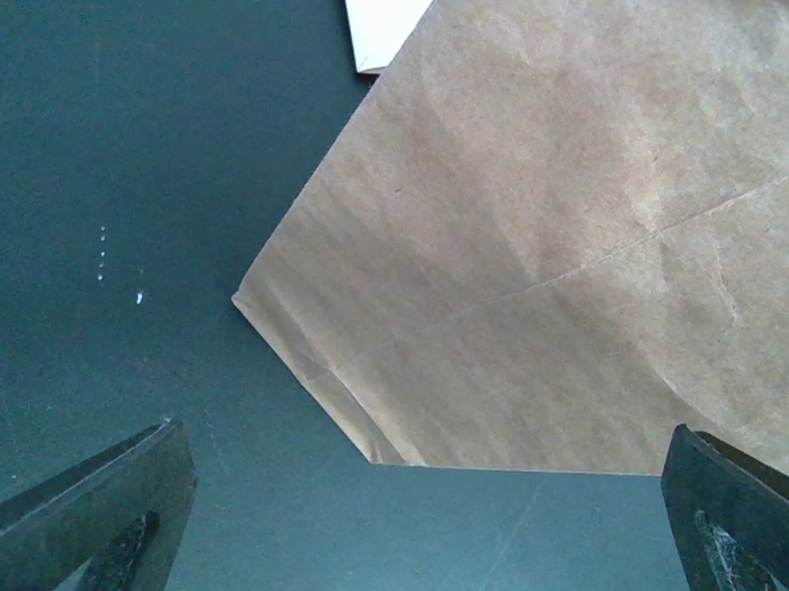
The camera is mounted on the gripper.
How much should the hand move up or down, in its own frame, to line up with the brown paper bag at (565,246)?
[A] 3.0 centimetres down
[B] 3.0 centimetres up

B

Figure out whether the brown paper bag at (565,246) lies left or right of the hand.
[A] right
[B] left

A

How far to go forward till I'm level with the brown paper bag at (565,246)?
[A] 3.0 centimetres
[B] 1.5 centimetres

A

